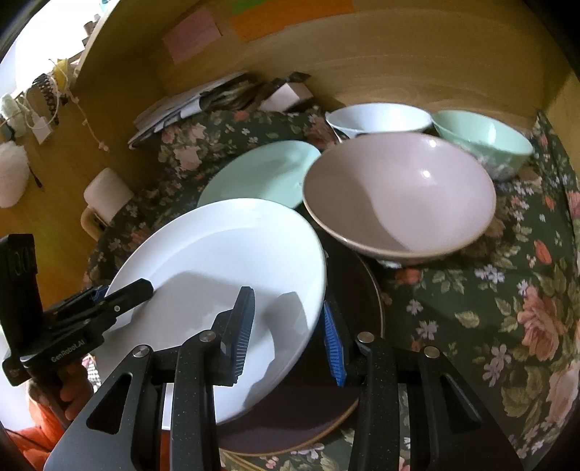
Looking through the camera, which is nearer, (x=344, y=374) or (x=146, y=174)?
(x=344, y=374)

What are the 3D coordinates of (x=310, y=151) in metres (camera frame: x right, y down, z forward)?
(0.036, -0.121, 0.289)

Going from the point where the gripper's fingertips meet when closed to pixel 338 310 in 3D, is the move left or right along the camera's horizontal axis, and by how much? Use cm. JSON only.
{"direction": "right", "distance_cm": 2.3}

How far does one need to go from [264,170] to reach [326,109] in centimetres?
16.9

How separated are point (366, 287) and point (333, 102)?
33.6 centimetres

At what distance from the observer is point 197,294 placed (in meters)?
0.158

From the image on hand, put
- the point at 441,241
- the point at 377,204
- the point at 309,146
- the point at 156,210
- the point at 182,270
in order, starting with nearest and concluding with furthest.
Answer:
the point at 441,241, the point at 182,270, the point at 377,204, the point at 309,146, the point at 156,210

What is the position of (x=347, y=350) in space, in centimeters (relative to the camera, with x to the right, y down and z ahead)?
(2.3, 4.0, 7.1)

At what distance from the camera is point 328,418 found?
0.095 metres

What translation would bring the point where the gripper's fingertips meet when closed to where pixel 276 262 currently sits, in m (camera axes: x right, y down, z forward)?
(-0.007, -0.022, 0.014)

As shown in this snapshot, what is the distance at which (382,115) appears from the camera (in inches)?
11.27

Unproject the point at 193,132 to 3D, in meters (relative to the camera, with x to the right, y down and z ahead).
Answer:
(-0.151, -0.179, 0.319)

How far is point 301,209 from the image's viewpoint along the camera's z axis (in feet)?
0.758

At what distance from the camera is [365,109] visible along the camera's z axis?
29.5 centimetres

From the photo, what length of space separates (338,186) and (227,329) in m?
0.161

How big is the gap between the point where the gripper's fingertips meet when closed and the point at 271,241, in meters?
0.044

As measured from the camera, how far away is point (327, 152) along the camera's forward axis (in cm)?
20.2

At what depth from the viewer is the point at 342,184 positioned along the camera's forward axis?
0.202m

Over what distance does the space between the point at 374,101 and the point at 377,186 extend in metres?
0.207

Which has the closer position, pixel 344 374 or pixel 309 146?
pixel 344 374

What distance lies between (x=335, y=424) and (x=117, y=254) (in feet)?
1.389

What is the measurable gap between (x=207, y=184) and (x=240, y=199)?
21.8 centimetres

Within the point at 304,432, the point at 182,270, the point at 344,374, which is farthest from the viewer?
the point at 182,270

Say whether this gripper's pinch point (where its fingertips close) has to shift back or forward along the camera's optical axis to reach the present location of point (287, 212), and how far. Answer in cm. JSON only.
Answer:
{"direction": "forward", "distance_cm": 2.2}

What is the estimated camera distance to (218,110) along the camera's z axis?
0.967ft

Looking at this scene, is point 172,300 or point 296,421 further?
point 172,300

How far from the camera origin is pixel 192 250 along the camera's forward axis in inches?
7.32
